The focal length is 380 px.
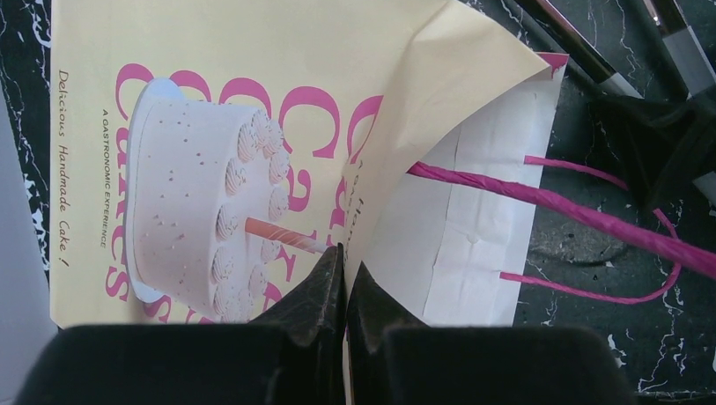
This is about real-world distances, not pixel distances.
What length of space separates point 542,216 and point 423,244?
0.09m

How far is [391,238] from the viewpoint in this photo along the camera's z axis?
0.26 metres

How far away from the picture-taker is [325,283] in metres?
0.10

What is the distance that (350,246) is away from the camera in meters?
0.13

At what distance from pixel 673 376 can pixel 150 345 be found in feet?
1.17

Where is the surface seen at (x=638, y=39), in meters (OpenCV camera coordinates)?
(0.183, -0.107, 0.252)

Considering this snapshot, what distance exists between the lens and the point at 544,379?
31 millimetres

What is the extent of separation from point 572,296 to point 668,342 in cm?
7.0

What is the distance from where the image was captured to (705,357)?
0.871 ft

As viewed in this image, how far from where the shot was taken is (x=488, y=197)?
249mm

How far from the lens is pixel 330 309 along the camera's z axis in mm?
87

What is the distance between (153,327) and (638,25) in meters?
0.32

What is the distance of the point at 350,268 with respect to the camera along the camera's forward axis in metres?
0.12

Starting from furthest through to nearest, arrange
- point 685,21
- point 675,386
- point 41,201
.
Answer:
point 41,201 > point 675,386 > point 685,21

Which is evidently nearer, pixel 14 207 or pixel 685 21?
pixel 685 21

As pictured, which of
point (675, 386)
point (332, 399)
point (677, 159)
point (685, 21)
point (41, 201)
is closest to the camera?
point (332, 399)

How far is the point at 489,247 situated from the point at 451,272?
30 millimetres

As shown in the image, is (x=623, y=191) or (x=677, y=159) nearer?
(x=677, y=159)

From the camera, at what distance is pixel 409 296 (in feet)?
0.86

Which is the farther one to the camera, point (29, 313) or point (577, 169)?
point (29, 313)

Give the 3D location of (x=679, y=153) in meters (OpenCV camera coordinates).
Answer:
(0.154, -0.023, 0.184)

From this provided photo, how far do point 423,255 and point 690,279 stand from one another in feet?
0.60

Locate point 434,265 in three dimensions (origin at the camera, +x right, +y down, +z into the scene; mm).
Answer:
(52, 43, 259)
